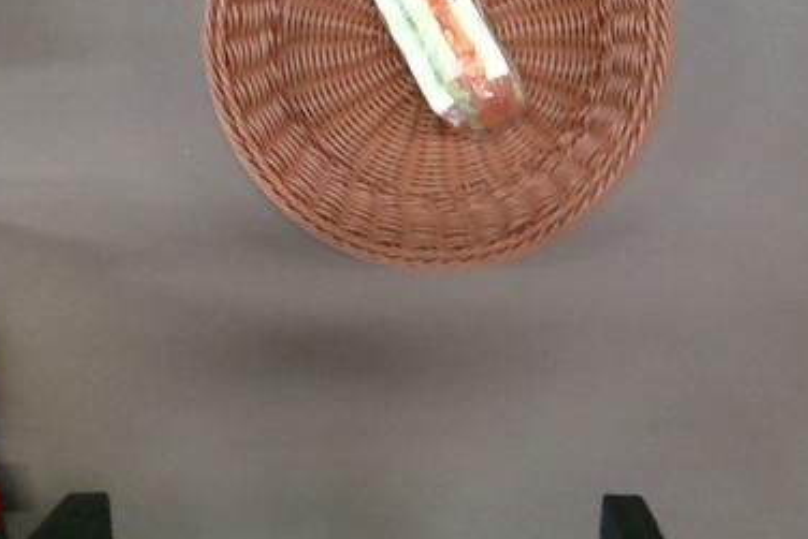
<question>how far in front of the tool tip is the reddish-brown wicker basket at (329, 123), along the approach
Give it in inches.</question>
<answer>approx. 17.1 inches</answer>
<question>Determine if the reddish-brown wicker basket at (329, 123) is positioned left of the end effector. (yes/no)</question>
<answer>yes</answer>
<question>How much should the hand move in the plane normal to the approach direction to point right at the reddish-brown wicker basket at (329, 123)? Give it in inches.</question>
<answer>left by 2.0 inches, up by 2.5 inches</answer>
